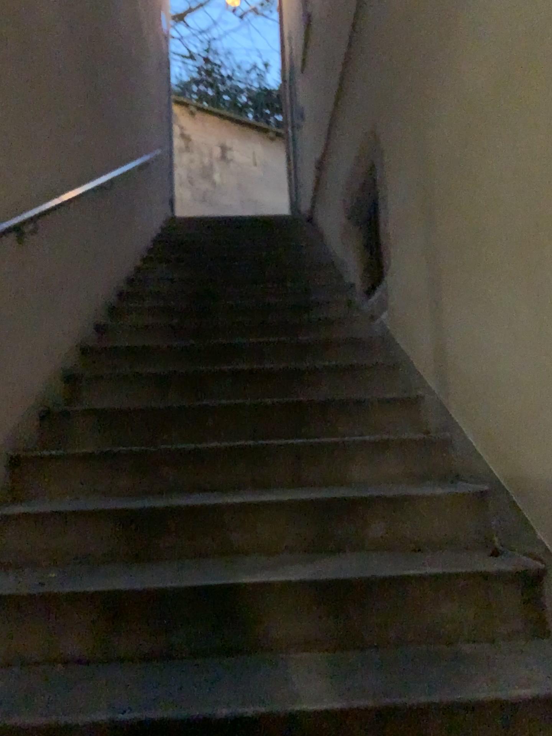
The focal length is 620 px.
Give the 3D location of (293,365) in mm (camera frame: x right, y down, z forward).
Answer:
(94, 26, 3141)

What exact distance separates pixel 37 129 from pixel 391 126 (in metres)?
1.61

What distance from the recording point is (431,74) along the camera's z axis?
2.26 metres

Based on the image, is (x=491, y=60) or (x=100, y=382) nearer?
(x=491, y=60)

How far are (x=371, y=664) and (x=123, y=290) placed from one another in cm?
339

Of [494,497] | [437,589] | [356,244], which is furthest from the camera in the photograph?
[356,244]

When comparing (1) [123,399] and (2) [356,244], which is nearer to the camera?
(1) [123,399]

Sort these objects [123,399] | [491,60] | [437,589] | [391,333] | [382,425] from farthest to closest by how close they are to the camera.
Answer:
[391,333], [123,399], [382,425], [491,60], [437,589]

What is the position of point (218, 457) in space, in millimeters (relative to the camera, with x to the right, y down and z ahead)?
(-213, 368, 2338)

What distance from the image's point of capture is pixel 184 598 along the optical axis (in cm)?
160

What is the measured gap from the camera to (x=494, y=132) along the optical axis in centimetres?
176

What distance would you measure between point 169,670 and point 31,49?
2.51 metres

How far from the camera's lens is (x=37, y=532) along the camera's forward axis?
1.94 meters

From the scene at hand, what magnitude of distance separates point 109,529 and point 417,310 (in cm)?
155

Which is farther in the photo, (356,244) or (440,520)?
(356,244)

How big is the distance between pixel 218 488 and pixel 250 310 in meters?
1.95

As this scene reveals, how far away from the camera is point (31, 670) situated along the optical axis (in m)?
1.46

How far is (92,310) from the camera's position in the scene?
3.52 metres

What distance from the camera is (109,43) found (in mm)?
3900

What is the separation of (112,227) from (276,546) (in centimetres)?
284

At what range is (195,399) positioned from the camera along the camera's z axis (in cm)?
276

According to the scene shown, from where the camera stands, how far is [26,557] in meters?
1.82

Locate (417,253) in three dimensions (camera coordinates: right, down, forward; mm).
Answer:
(605, -456, 2627)
